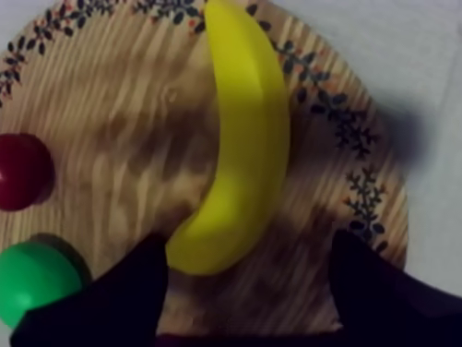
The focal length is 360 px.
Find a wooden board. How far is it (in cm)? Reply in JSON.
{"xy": [118, 102], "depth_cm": 21.5}
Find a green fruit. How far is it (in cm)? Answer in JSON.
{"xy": [30, 281], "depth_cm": 18.1}
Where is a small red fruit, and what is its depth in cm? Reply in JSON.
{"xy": [11, 170], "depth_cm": 18.5}
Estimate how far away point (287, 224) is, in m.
0.213
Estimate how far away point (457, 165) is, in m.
0.190
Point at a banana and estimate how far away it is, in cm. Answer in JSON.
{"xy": [242, 138], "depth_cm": 17.0}
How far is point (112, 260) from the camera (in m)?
0.233
